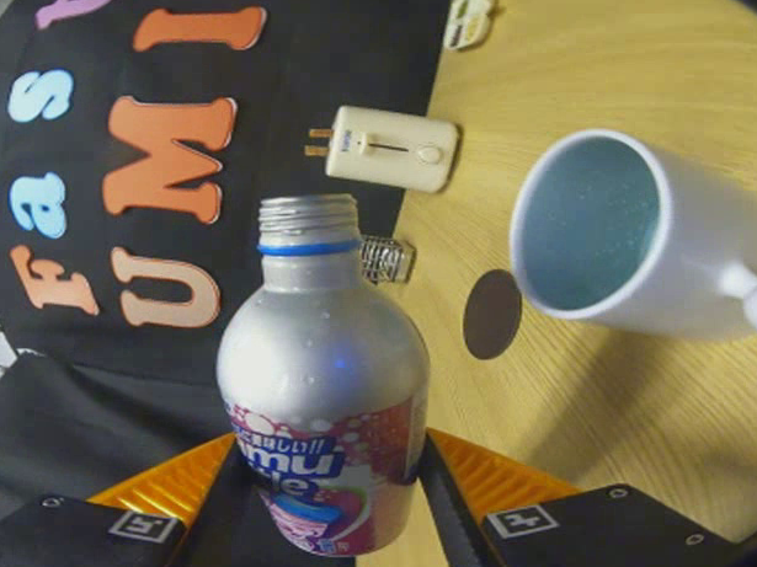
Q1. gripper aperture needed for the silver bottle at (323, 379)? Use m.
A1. 0.060 m.

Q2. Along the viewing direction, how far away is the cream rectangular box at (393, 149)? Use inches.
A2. 18.5 in.

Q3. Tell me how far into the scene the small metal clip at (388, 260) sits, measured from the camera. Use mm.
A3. 642 mm.

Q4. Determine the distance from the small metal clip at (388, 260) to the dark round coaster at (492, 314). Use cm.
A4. 30.6 cm.

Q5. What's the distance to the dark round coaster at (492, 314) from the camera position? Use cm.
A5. 35.3 cm.

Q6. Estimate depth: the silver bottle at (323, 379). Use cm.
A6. 9.9 cm.

